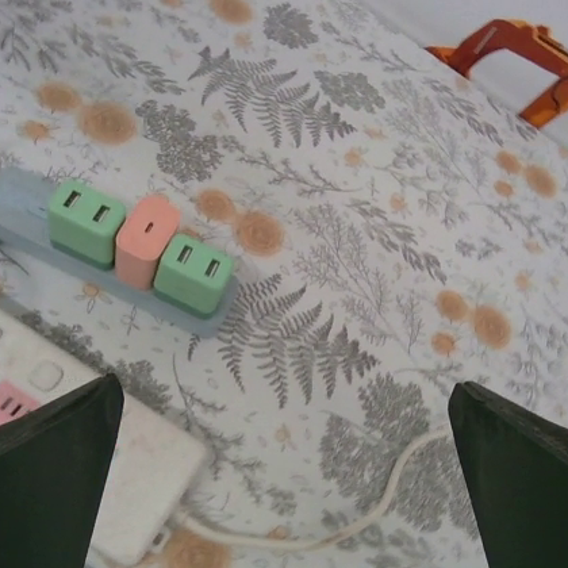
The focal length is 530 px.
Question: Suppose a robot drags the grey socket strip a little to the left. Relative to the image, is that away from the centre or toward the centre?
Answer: Away from the centre

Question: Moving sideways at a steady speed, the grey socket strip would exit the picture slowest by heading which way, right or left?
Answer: Right

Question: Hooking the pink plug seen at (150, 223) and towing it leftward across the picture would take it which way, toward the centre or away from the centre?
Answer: Away from the centre

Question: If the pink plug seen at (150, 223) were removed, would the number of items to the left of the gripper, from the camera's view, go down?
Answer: Yes

